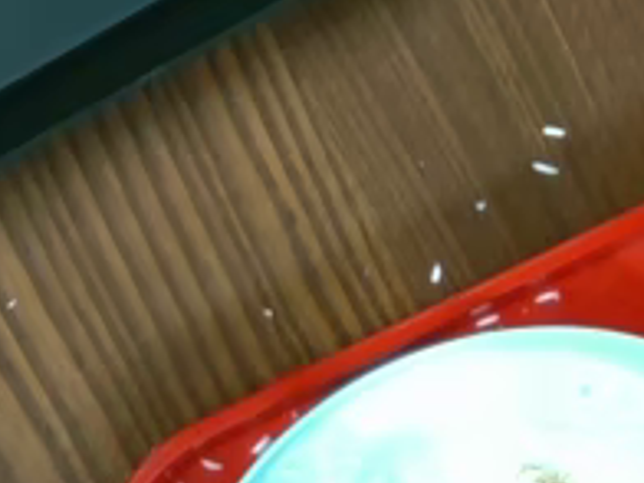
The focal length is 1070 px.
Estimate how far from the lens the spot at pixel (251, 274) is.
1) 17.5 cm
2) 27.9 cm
2
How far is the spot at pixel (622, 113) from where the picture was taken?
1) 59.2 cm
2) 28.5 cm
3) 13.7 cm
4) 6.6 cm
2
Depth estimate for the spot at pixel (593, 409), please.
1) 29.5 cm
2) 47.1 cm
1
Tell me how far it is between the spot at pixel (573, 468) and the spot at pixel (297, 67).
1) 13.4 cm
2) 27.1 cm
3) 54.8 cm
1
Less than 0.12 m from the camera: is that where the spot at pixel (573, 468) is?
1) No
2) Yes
1
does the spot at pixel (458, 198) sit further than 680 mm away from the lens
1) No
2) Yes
1
